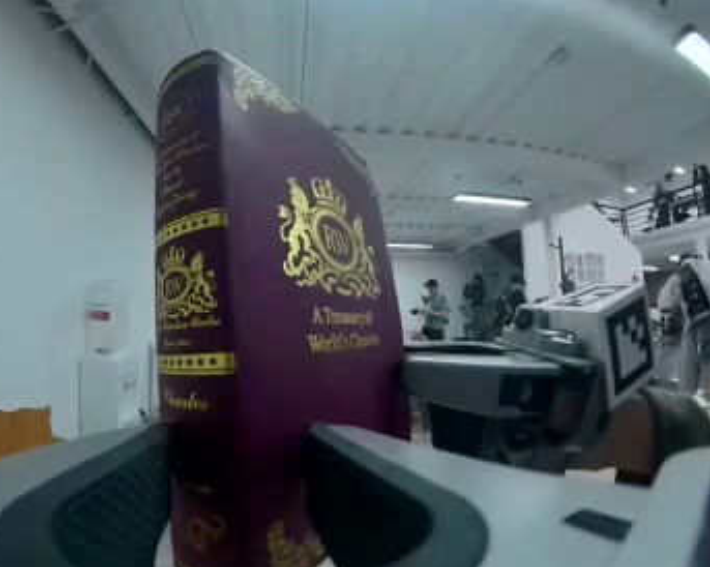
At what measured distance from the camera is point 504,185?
14.423 ft

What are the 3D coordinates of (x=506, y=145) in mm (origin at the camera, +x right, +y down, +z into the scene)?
(1656, -1399, 3244)

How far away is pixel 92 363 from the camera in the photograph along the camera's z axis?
51.07 inches

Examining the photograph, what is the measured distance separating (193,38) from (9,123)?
3.890 ft

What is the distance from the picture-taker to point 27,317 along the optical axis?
2.939ft

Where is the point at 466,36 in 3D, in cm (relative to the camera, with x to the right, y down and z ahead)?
(79.8, -148.0, 171.1)

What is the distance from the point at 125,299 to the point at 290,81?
1.915 m

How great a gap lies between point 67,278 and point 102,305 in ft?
0.848

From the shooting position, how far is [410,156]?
132.59 inches

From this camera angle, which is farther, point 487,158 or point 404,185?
point 404,185

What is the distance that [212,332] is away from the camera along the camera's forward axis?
0.279ft

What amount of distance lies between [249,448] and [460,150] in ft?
11.949

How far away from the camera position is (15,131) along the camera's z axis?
72.5 centimetres

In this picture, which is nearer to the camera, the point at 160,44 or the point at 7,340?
the point at 7,340

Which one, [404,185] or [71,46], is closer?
[71,46]

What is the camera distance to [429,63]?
196.3 centimetres

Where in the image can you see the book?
(265, 352)

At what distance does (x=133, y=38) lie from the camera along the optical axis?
4.006 feet
